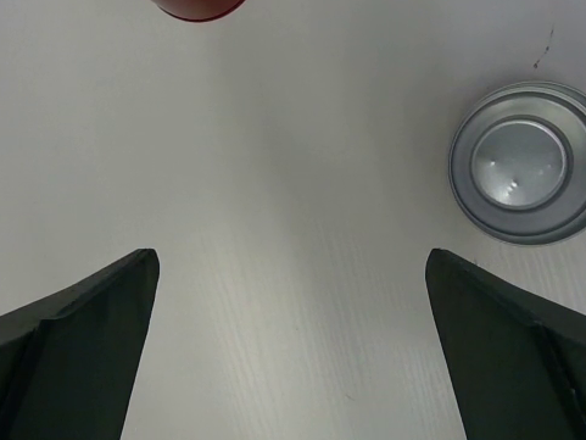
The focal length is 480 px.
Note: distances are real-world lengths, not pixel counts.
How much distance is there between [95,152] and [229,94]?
0.346ft

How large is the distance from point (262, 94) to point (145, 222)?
0.118m

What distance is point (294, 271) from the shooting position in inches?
12.20

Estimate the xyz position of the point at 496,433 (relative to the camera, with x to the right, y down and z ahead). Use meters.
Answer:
(0.043, 0.045, 0.101)

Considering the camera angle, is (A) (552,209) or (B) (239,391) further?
(B) (239,391)

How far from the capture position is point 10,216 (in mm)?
350

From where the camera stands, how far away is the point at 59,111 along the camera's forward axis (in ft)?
1.094

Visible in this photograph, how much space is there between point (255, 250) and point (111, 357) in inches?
7.85

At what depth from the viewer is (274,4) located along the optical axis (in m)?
0.295

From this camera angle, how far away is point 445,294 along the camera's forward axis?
13.4cm

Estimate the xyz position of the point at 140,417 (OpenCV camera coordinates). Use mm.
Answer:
(-108, 140, 344)

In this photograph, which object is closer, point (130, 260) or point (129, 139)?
point (130, 260)

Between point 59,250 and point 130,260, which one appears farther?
point 59,250

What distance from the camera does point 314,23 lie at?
0.953 ft

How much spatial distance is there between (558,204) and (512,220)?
2.6 cm

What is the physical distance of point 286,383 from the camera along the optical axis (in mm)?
319

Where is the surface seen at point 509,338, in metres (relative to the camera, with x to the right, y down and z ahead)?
(0.042, 0.023, 0.094)

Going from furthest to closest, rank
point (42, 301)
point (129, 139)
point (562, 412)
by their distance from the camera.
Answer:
point (129, 139)
point (42, 301)
point (562, 412)

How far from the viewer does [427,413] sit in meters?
0.302

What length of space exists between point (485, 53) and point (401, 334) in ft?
0.579

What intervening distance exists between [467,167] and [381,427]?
17.2 cm

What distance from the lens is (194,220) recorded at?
0.320 meters

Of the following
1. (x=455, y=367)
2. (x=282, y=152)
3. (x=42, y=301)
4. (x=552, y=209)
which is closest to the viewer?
(x=42, y=301)
